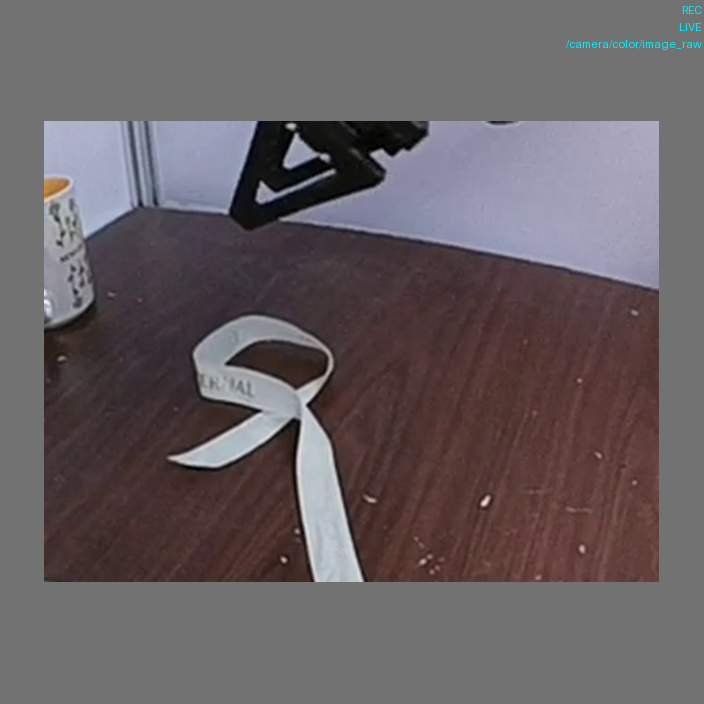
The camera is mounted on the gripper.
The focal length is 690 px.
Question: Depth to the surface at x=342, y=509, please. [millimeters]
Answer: The camera sees the surface at x=342, y=509 at a depth of 387 mm.

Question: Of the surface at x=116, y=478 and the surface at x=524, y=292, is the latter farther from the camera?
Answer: Yes

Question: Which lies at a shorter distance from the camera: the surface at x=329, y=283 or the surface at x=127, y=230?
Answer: Between the surface at x=329, y=283 and the surface at x=127, y=230, the one that comes first in depth is the surface at x=329, y=283.

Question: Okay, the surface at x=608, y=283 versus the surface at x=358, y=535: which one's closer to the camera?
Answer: Depth-wise, of the surface at x=608, y=283 and the surface at x=358, y=535, the nearer is the surface at x=358, y=535.

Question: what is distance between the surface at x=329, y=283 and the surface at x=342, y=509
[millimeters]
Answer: Going straight from the surface at x=329, y=283 to the surface at x=342, y=509 covers 296 mm.

